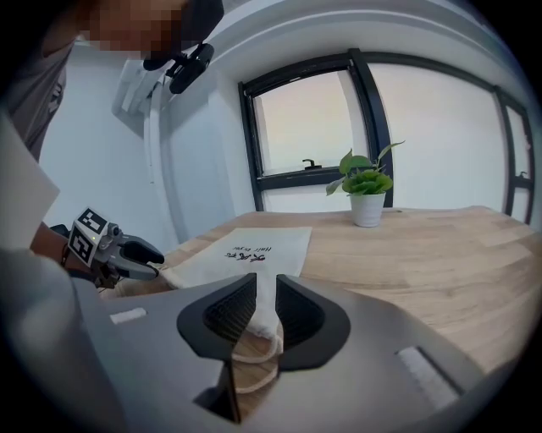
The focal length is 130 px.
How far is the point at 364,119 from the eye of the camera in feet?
1.908

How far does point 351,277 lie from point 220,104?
1.031 metres

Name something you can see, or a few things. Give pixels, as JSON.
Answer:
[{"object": "window", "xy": [313, 127]}]

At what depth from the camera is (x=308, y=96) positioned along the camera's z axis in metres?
0.680

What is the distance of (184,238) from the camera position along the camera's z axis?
47.09 inches

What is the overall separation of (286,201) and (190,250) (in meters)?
0.764

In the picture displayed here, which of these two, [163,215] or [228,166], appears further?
[163,215]

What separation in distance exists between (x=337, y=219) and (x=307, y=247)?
8.15 inches

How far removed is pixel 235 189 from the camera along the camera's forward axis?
0.797m

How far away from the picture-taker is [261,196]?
1029 mm

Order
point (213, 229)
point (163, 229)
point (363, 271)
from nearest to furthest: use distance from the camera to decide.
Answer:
point (363, 271)
point (213, 229)
point (163, 229)

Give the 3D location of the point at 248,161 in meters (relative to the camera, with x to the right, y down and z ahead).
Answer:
(-0.165, -0.403, 0.928)

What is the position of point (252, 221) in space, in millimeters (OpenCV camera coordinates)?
(-73, 34, 534)

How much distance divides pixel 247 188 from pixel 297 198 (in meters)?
0.375

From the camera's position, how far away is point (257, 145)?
3.002 feet

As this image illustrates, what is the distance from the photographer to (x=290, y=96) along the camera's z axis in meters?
0.725

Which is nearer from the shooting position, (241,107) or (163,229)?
(241,107)

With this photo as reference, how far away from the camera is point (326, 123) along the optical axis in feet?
2.324
